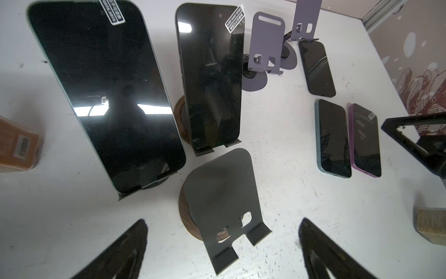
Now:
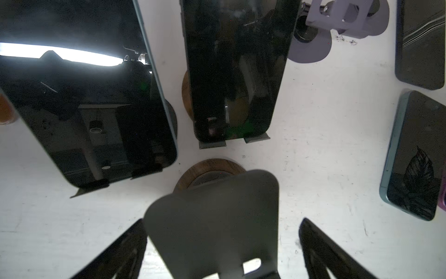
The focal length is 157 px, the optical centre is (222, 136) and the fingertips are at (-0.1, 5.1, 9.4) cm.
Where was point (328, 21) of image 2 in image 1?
[260, 67]
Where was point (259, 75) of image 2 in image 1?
[223, 102]
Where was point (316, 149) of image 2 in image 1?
[272, 146]
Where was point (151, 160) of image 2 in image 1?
[169, 165]
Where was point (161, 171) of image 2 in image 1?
[176, 172]
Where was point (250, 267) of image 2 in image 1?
[246, 220]
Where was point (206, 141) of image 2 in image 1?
[199, 151]
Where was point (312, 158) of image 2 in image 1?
[271, 152]
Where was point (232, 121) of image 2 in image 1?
[212, 137]
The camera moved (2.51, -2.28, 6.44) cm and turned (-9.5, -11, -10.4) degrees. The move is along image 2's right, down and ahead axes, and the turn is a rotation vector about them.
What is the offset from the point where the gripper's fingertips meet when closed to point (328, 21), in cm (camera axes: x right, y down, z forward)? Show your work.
Same point in image 1: (260, 67)
Lens distortion: small, but non-square pixels can throw off triangulation
Estimated depth: about 15.3 cm
Right of the camera: about 10.4 cm
Down from the camera: about -10.5 cm
Offset = (right, down, depth) - fingertips = (10.4, -10.5, 15.3) - (-0.1, 5.1, 9.4) = (10.5, -15.6, 5.9) cm
Between the fingers? no
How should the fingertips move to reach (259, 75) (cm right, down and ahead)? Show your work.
Same point in image 1: (223, 102)
Lens distortion: small
Without the rotation = (223, 102) rotated by (9.5, 11, 10.4) degrees = (263, 76)
Disparity in x = 263 - 259 = 4 px, too small to triangulate
Estimated depth: about 11.6 cm
Right of the camera: about 2.7 cm
Down from the camera: about -4.2 cm
Offset = (right, down, depth) - fingertips = (2.7, -4.2, 11.6) - (-0.1, 5.1, 9.4) = (2.8, -9.3, 2.2) cm
Between the fingers? no
